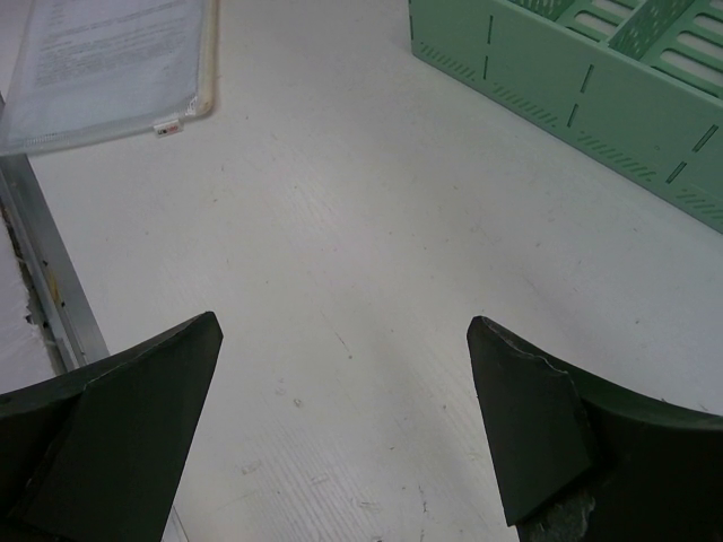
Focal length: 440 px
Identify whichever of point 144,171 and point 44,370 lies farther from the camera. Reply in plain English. Point 144,171 is deeper.
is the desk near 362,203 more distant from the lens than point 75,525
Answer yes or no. Yes
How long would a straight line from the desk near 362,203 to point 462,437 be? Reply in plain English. It comes to 7.5 inches.
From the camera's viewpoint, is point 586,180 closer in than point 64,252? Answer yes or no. Yes
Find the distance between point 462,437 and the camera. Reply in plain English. Maybe 11.1 inches.
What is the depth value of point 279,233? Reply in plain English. Point 279,233 sits about 14.2 inches away.
